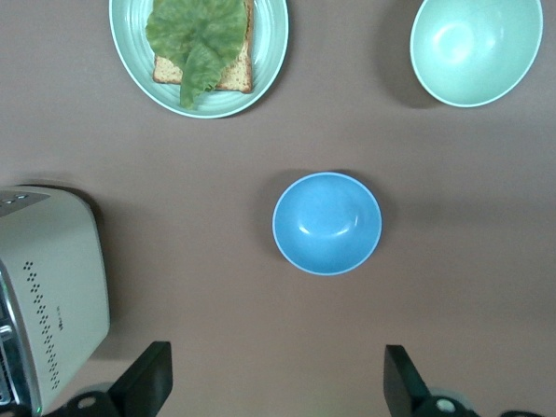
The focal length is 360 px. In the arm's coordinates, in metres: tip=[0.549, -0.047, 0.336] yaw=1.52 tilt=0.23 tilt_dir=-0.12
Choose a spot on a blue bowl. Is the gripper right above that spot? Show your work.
Blue bowl: pixel (326, 223)
Going straight down, the gripper lands at: (297, 197)
Gap right in the image ≈ 0.040 m
Gap up in the image ≈ -0.040 m
Image right, in the arm's axes = (cos(yaw), sin(yaw)) = (cos(1.52), sin(1.52)) = (0.051, 0.999)
Image up, in the arm's axes = (-sin(yaw), cos(yaw)) = (-0.999, 0.051)
Move = gap right × image right + gap up × image up = 0.040 × (0.051, 0.999) + (-0.040) × (-0.999, 0.051) = (0.042, 0.038) m
New position = tip + move = (0.549, -0.047) + (0.042, 0.038) = (0.591, -0.009) m
Length of the move = √(0.042² + 0.038²) = 0.057 m
Lined up (within 0.02 m)? 0.057 ≥ 0.02, so no
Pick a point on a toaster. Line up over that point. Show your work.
Toaster: pixel (54, 314)
Going straight down, the gripper lands at: (297, 197)
Gap right in the image ≈ -0.280 m
Gap up in the image ≈ -0.109 m
Image right, in the arm's axes = (cos(yaw), sin(yaw)) = (cos(1.52), sin(1.52)) = (0.051, 0.999)
Image up, in the arm's axes = (-sin(yaw), cos(yaw)) = (-0.999, 0.051)
Move = gap right × image right + gap up × image up = -0.280 × (0.051, 0.999) + (-0.109) × (-0.999, 0.051) = (0.095, -0.285) m
New position = tip + move = (0.549, -0.047) + (0.095, -0.285) = (0.644, -0.332) m
Length of the move = √(0.095² + (-0.285)²) = 0.300 m
Lined up already (within 0.02 m)? 0.300 ≥ 0.02, so no
